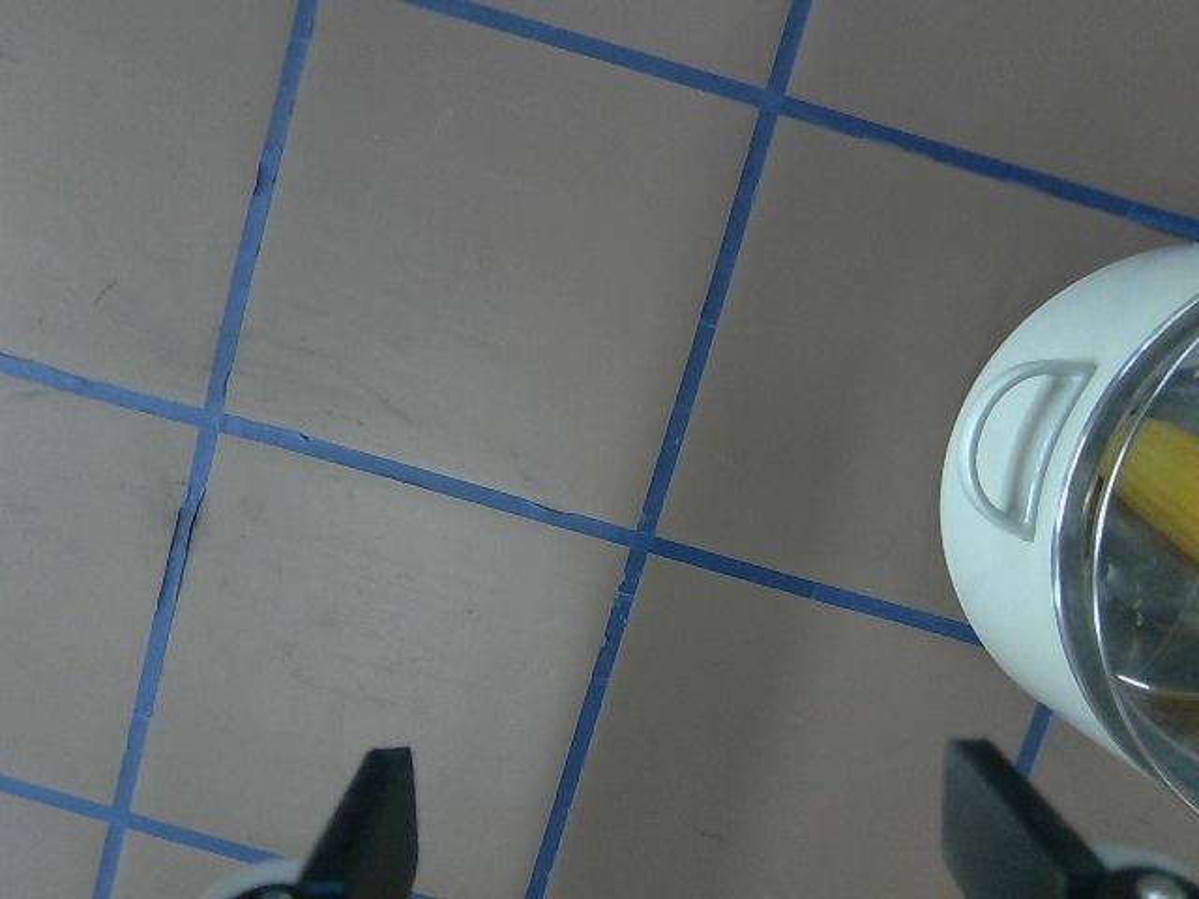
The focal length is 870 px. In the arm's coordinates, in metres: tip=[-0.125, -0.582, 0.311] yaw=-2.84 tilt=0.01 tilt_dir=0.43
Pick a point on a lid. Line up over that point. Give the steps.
Lid: pixel (1126, 551)
Spot straight below the gripper: (636, 497)
Error right in the picture ≈ 0.238 m
Error up in the picture ≈ -0.022 m
Picture right, in the arm's axes = (cos(yaw), sin(yaw)) = (cos(-2.84), sin(-2.84)) = (-0.955, -0.297)
Picture up, in the arm's axes = (-sin(yaw), cos(yaw)) = (0.297, -0.955)
Move = error right × picture right + error up × picture up = 0.238 × (-0.955, -0.297) + (-0.022) × (0.297, -0.955) = (-0.234, -0.050) m
Target = tip + move = (-0.125, -0.582) + (-0.234, -0.050) = (-0.359, -0.632) m
Distance to move = √((-0.234)² + (-0.050)²) = 0.239 m
Already lined up (within 0.02 m)? 0.239 ≥ 0.02, so no
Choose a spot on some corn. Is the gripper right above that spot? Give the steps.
Corn: pixel (1158, 482)
Spot straight below the gripper: (636, 497)
Error right in the picture ≈ 0.244 m
Error up in the picture ≈ 0.014 m
Picture right, in the arm's axes = (cos(yaw), sin(yaw)) = (cos(-2.84), sin(-2.84)) = (-0.955, -0.297)
Picture up, in the arm's axes = (-sin(yaw), cos(yaw)) = (0.297, -0.955)
Move = error right × picture right + error up × picture up = 0.244 × (-0.955, -0.297) + 0.014 × (0.297, -0.955) = (-0.229, -0.086) m
Target = tip + move = (-0.125, -0.582) + (-0.229, -0.086) = (-0.354, -0.668) m
Distance to move = √((-0.229)² + (-0.086)²) = 0.245 m
Lined up (within 0.02 m)? 0.245 ≥ 0.02, so no
